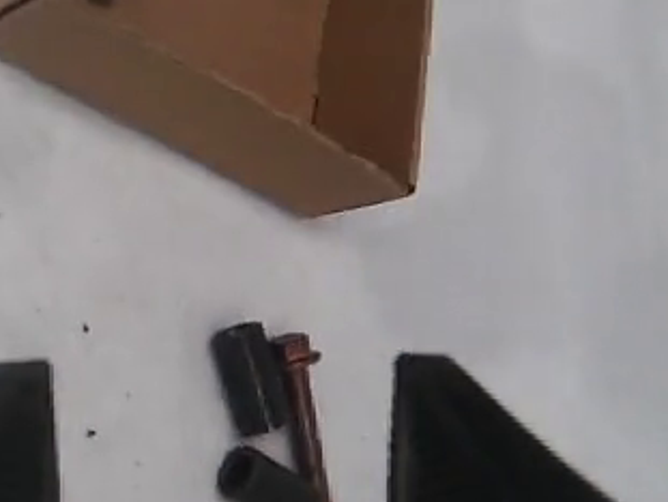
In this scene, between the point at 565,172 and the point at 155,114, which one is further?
the point at 565,172

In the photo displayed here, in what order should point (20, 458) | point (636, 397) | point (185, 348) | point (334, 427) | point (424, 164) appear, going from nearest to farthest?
point (20, 458)
point (185, 348)
point (334, 427)
point (424, 164)
point (636, 397)

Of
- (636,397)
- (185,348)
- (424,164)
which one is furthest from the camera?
(636,397)

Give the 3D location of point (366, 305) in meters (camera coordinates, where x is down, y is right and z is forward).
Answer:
(0.021, 0.012, 0.412)

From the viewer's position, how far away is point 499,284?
1.579 feet

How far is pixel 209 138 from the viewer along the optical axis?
33.2cm

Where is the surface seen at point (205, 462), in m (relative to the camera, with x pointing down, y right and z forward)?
(0.067, -0.041, 0.341)

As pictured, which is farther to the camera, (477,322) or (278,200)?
(477,322)

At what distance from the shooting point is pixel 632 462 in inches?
21.47

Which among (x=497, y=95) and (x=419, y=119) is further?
(x=497, y=95)

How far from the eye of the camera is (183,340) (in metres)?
0.341

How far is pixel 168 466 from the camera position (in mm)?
330

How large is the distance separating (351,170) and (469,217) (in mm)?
140

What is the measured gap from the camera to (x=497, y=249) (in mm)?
484

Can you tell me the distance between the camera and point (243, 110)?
1.019 feet

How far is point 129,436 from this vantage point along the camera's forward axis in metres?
0.321

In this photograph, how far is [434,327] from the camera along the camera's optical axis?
1.451 ft

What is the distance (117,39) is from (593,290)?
0.331 metres

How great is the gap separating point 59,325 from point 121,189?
49mm

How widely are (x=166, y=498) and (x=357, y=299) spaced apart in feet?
0.377

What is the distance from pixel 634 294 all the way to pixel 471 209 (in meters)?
0.140

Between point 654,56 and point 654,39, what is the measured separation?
0.038ft

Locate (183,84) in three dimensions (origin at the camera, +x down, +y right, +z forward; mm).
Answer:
(-48, -43, 299)
